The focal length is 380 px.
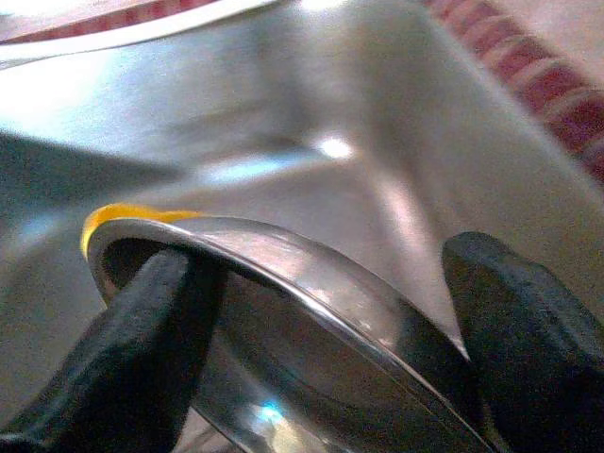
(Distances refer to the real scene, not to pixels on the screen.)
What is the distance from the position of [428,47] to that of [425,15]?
0.02m

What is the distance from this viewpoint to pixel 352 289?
6.7 cm

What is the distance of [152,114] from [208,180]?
0.223ft

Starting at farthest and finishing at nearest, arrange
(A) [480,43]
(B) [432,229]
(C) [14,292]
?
(C) [14,292] > (B) [432,229] > (A) [480,43]

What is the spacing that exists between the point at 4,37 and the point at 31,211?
14.0 centimetres

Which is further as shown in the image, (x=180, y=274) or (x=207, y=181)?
(x=207, y=181)

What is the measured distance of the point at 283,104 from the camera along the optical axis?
28.6 cm

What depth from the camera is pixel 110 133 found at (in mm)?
289

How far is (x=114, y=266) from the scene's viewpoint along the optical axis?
11.8 cm

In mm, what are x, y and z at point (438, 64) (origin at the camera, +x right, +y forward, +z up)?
(66, 181, 76)

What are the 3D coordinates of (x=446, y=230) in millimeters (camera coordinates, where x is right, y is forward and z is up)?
(82, 211, -4)

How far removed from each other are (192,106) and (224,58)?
0.147 feet

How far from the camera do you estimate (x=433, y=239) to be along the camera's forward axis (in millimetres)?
230

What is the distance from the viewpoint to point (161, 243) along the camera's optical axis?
0.08 m

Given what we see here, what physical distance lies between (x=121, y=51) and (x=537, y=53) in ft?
0.78

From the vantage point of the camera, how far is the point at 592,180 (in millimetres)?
110

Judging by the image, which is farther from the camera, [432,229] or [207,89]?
[207,89]

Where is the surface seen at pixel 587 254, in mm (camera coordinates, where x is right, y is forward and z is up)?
(86, 113, -9)

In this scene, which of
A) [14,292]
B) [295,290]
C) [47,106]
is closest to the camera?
[295,290]

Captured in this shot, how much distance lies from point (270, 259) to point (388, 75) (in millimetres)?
196

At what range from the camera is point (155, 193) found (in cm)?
32.6

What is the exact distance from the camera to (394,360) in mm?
62

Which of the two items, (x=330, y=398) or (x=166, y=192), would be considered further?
(x=166, y=192)
